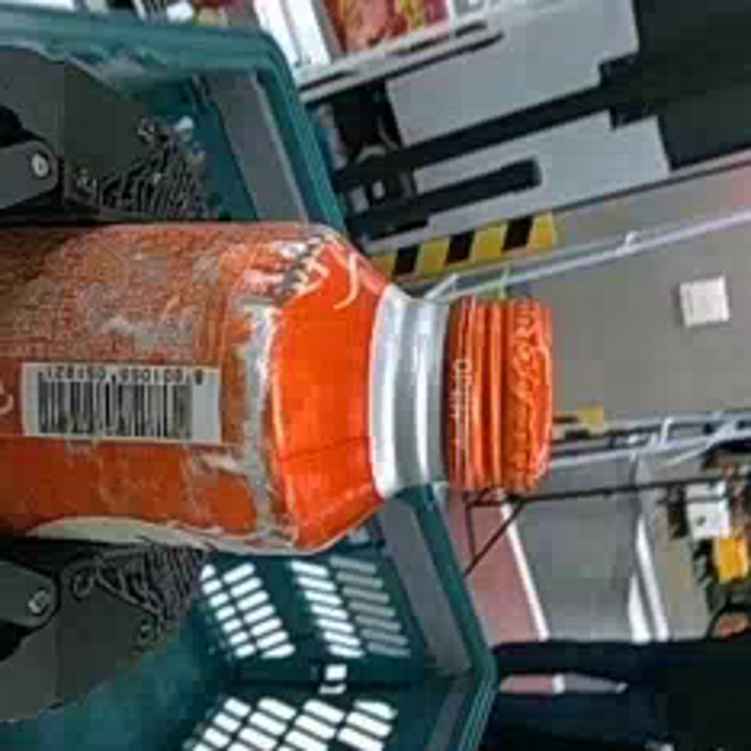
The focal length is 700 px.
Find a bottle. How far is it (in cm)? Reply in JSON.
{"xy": [165, 383], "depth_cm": 12.5}
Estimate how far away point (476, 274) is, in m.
2.07
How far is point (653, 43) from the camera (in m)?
1.15
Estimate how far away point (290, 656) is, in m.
0.54
